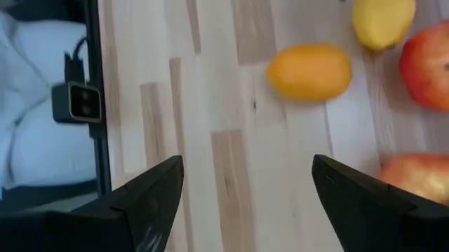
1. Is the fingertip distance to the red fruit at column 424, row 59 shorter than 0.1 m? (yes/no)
No
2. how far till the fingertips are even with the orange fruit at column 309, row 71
About 0.113 m
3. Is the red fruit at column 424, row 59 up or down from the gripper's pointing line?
Up
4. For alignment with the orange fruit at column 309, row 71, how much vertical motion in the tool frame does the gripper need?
0.032 m up
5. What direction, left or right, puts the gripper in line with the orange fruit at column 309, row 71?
Right
